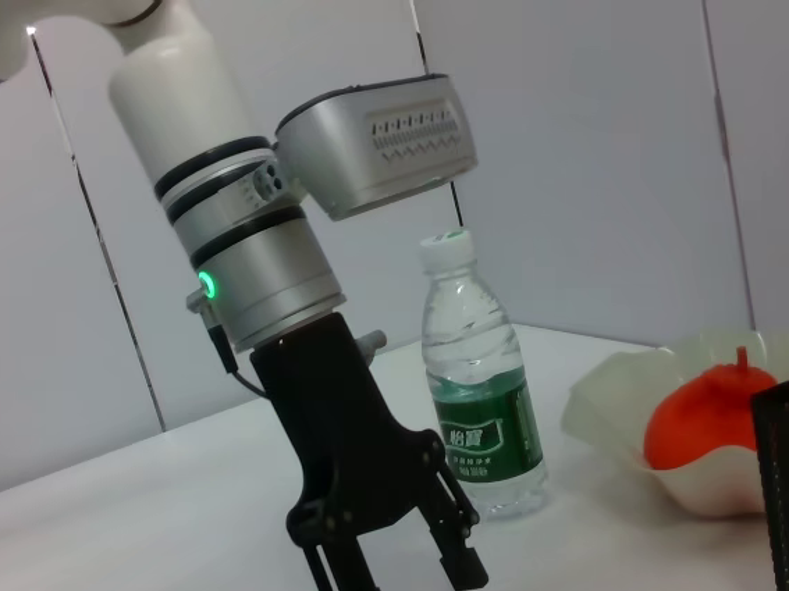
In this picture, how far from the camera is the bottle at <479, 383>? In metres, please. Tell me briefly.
The camera sees the bottle at <479, 383> at a depth of 0.501 m.
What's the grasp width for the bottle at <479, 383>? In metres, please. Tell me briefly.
The bottle at <479, 383> has a width of 0.058 m.
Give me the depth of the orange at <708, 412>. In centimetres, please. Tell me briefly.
The distance between the lens and the orange at <708, 412> is 46.7 cm.
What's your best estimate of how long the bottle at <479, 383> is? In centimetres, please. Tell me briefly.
The longest side of the bottle at <479, 383> is approximately 18.0 cm.
